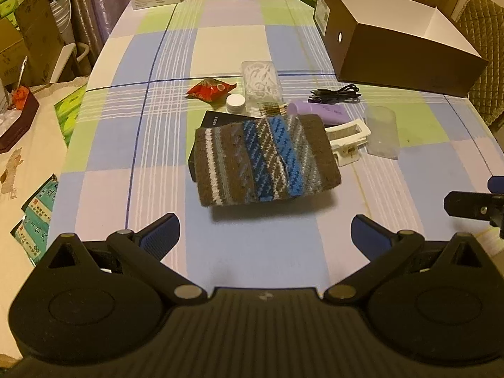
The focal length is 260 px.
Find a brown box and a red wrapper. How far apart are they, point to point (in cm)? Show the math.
Brown box: pixel (381, 36), depth ≈ 36.2 cm
Red wrapper: pixel (206, 90), depth ≈ 37.5 cm
Offset in the image plane ≈ 28.7 cm
Depth offset = 37.5 - 36.2 = 1.3 cm
Distance = √(offset in the image plane² + depth offset²) = √(28.7² + 1.3²) = 28.7 cm
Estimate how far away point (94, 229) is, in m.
0.26
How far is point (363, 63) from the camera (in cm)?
41.1
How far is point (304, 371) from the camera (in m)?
0.04
